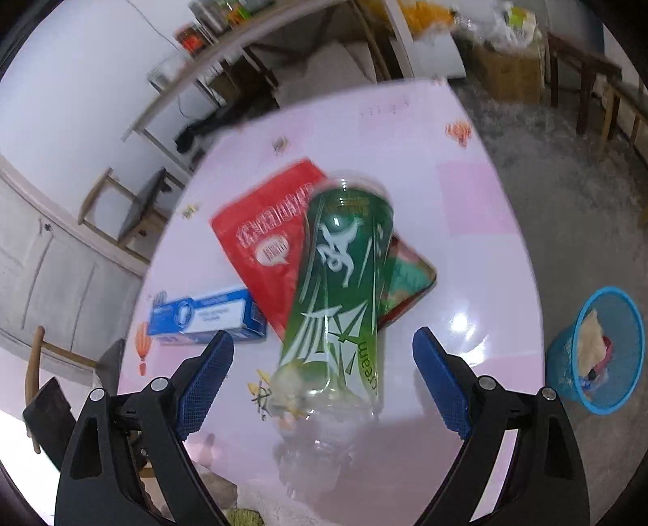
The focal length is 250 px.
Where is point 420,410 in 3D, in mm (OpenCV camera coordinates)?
(69, 98, 140)

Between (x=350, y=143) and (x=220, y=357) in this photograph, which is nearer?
(x=220, y=357)

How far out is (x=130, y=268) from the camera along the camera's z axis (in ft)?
4.380

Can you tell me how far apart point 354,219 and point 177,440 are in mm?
143

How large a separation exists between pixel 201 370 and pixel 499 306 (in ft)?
0.616

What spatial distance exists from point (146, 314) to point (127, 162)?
52.31 inches

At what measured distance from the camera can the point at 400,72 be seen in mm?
1010

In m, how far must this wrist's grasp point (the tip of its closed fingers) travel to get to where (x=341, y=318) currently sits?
0.014

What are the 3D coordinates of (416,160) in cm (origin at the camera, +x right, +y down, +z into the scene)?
(10.6, -11.8, 24.3)

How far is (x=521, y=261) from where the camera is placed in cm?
15.1

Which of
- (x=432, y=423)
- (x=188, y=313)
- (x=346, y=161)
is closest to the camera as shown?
(x=432, y=423)

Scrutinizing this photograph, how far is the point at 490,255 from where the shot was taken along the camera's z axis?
0.166m

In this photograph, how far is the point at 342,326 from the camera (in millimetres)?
133

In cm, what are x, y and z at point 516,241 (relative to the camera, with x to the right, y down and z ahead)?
(16.4, -2.1, 16.0)

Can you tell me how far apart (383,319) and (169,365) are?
28.3 centimetres

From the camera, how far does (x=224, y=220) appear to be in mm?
247

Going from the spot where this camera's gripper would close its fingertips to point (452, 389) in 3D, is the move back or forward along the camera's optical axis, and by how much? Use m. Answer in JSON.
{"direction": "back", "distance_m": 0.059}

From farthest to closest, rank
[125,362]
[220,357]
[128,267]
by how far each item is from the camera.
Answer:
[128,267], [125,362], [220,357]

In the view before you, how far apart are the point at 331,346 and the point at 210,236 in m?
0.303

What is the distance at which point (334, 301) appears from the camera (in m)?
0.138

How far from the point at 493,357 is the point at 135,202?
1601 millimetres

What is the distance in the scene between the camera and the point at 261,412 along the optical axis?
18.9cm

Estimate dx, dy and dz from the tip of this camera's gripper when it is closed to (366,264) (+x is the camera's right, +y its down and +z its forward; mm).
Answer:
(26, -38, 18)

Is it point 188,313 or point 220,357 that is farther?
point 188,313

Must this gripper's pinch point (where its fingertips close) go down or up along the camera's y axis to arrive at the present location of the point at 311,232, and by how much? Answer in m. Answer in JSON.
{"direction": "up", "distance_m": 0.059}

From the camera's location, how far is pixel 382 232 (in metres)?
0.158

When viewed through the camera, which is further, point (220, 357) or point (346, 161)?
point (346, 161)
